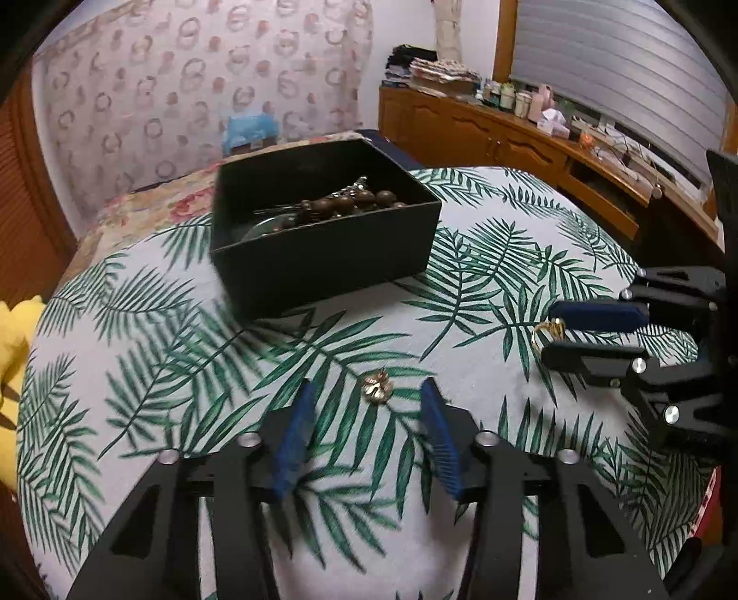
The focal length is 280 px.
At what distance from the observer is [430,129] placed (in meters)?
1.445

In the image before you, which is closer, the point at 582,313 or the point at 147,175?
the point at 582,313

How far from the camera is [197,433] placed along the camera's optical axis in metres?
0.117

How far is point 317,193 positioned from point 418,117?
1.732 metres

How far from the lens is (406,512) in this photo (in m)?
0.102

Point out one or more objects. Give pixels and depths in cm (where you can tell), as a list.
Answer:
- ring (546, 333)
- wooden sideboard (507, 138): 103.6 cm
- leaf-print cloth (461, 286): 18.6 cm
- small gold earring (376, 390): 13.6 cm
- black open box (322, 230): 13.2 cm

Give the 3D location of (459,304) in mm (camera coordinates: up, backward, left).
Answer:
(6, -177, -58)

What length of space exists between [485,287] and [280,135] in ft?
6.557

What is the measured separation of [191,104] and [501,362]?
205.7 cm

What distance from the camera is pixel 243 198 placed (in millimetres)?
208

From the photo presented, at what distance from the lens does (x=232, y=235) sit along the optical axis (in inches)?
7.57

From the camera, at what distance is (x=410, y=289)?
0.183 metres

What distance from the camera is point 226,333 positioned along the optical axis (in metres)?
0.156

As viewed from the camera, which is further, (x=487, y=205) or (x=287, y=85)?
(x=287, y=85)

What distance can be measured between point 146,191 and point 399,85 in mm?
1728

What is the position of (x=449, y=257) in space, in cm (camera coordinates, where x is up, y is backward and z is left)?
(4.3, -20.5, -6.1)

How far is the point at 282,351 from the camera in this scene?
15.1 centimetres

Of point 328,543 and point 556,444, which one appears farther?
point 556,444
